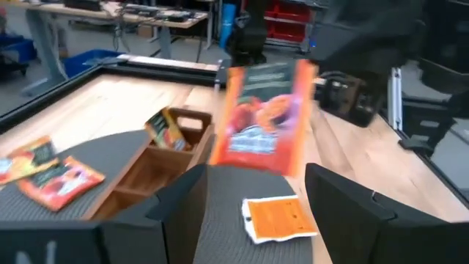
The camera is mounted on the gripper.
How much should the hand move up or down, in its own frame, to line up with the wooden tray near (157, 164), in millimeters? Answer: 91 down
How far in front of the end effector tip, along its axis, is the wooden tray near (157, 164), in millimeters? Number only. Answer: 188
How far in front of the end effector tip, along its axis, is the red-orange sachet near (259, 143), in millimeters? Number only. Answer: 36
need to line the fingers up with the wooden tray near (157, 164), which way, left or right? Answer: left
